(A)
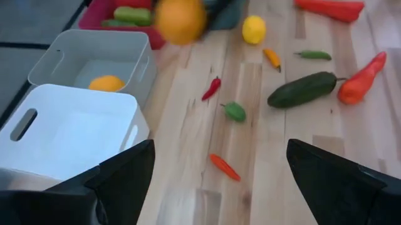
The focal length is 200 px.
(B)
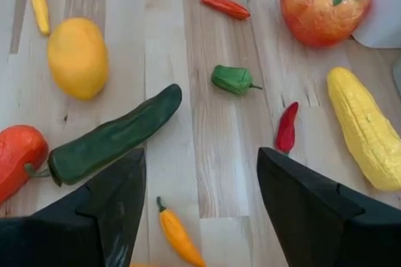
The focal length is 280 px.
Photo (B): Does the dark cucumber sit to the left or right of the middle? left
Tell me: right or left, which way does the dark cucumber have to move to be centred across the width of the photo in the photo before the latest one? left
